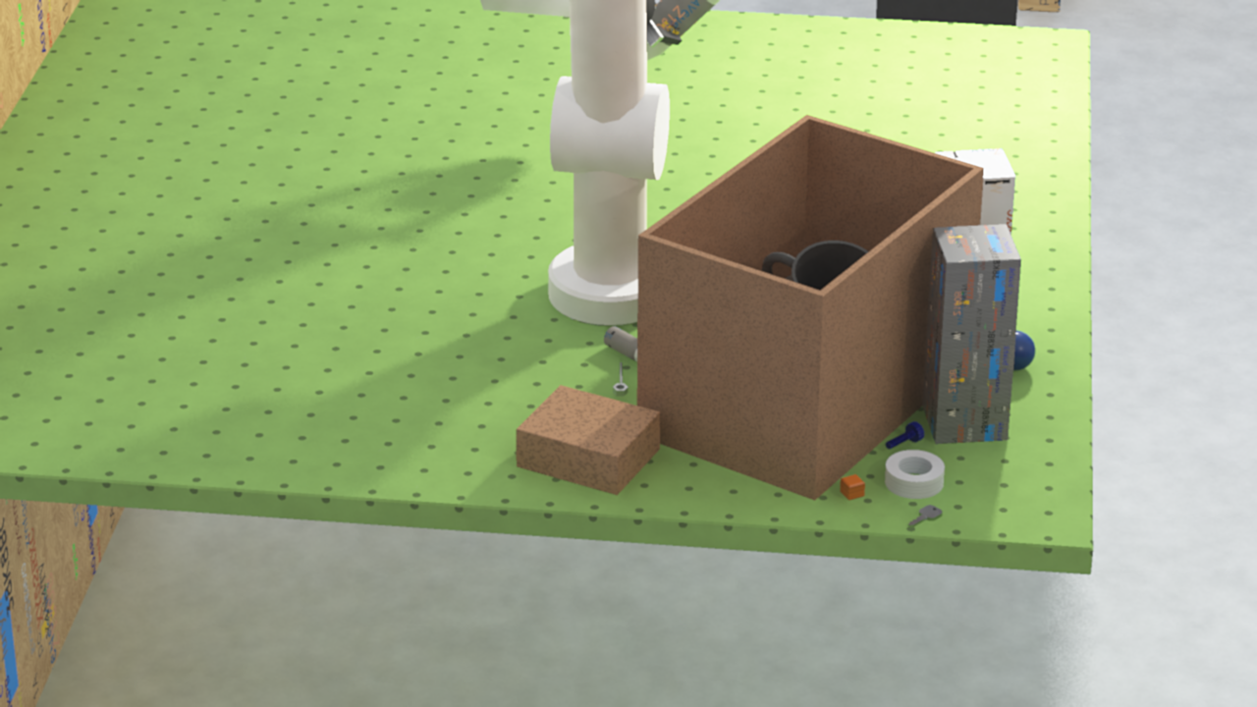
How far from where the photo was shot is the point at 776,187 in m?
3.233

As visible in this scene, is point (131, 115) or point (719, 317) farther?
point (131, 115)

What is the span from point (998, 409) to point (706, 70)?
845 mm

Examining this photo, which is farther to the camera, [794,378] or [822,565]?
[822,565]

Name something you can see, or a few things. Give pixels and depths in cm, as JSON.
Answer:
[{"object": "bolt", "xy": [909, 434], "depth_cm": 313.9}, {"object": "key", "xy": [927, 515], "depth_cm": 303.6}]

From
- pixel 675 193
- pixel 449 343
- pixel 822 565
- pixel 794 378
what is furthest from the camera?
pixel 822 565

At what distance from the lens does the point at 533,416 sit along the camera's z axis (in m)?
3.104

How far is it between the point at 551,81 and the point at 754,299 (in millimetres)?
882

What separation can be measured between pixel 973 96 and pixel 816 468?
869 millimetres

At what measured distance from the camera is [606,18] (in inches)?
124.60

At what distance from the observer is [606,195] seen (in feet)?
10.768

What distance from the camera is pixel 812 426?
3024mm

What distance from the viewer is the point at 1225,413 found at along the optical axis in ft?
15.044

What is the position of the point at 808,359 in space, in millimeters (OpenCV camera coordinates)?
(164, 6, 2991)

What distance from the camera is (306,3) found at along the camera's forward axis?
3.991 m

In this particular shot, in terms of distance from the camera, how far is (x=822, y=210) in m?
3.290

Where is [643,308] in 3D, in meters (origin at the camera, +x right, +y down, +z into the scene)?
(0.014, -0.042, 3.081)

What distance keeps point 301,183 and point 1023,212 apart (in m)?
0.786
